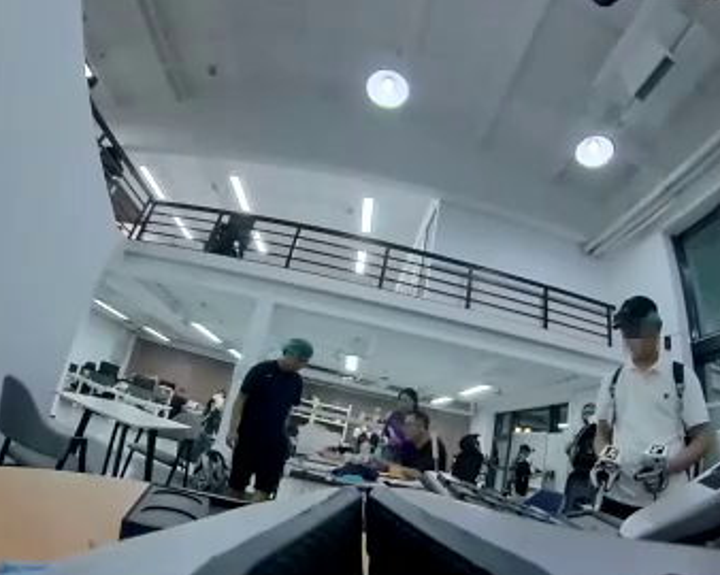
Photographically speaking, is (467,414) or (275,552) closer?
(275,552)

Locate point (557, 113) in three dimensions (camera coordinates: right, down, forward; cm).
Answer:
(239.2, -221.2, 344.6)

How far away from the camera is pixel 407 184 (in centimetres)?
451.4

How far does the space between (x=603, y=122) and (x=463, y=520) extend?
4.88 meters

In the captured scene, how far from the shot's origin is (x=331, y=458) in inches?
75.77

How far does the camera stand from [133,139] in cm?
436.7

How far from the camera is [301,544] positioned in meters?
0.06

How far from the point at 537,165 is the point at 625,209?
1461mm

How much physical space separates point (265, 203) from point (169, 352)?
3360mm

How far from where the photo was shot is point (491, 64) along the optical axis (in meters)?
3.21

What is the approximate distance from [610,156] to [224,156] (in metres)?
5.15

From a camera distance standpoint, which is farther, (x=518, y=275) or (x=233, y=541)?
(x=518, y=275)

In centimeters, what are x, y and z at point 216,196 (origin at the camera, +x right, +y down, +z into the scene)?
(-236.9, -154.5, 509.8)

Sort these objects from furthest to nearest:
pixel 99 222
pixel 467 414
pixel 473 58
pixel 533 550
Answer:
1. pixel 467 414
2. pixel 473 58
3. pixel 99 222
4. pixel 533 550

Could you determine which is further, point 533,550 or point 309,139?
point 309,139

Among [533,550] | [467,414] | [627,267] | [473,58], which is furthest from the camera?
[467,414]

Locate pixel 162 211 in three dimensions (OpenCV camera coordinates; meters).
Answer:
(-2.843, -1.161, 4.284)

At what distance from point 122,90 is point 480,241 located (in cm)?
573.3

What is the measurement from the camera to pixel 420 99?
12.386 feet

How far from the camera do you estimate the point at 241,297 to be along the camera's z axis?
12.866 ft

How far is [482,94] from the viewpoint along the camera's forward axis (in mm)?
3553

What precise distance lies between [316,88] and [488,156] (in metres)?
2.43

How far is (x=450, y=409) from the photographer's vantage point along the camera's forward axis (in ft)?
19.41
